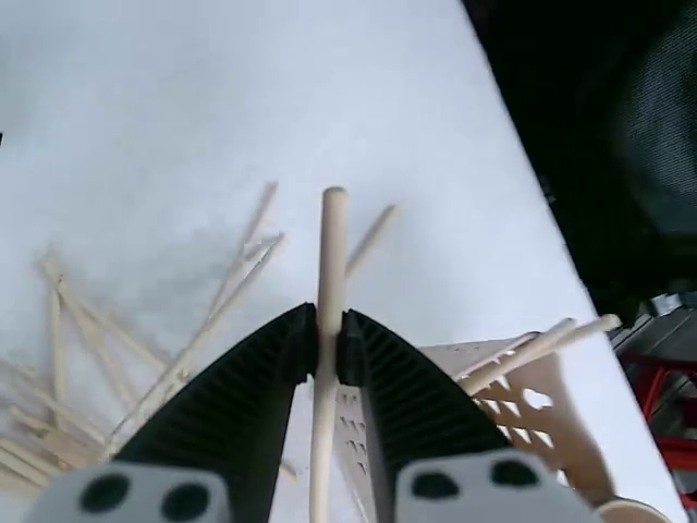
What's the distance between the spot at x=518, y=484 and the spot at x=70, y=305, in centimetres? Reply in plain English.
Straight-line distance, the spot at x=518, y=484 to the spot at x=70, y=305: 28.9 cm.
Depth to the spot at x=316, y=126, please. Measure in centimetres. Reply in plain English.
The z-distance from the camera to the spot at x=316, y=126 is 38.1 cm.
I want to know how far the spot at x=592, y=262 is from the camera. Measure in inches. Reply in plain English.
The spot at x=592, y=262 sits 28.7 in from the camera.
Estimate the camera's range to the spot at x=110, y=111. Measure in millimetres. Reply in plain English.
The distance between the lens and the spot at x=110, y=111 is 321 mm.
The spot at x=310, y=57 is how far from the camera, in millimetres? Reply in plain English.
The spot at x=310, y=57 appears at a camera distance of 390 mm.
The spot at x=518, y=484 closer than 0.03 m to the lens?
No
